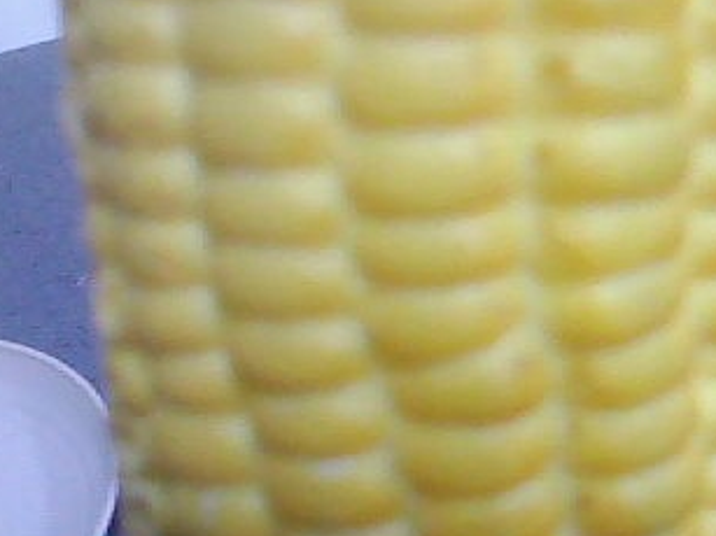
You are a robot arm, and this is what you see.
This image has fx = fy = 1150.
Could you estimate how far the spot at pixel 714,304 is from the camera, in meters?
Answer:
Approximately 0.068 meters.
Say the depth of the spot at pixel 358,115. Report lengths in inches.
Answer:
It's 2.4 inches away.
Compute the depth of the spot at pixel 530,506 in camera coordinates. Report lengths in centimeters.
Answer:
6.6 centimeters from the camera.
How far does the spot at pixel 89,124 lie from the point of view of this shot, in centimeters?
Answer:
Somewhere near 6.9 centimeters.
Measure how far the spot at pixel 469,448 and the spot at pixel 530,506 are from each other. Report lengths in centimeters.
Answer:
Just about 0.5 centimeters.
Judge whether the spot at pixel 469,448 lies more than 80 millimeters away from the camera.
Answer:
No.
